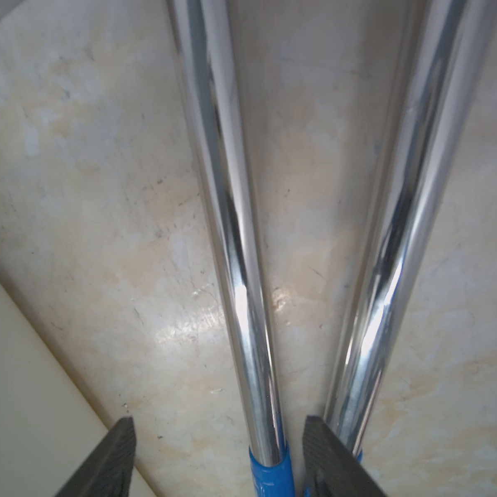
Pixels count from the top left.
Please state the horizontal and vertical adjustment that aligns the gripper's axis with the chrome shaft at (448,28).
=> The gripper should go 6.3 centimetres to the right and 10.7 centimetres up.
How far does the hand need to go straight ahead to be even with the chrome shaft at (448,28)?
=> Looks like 3.5 centimetres.
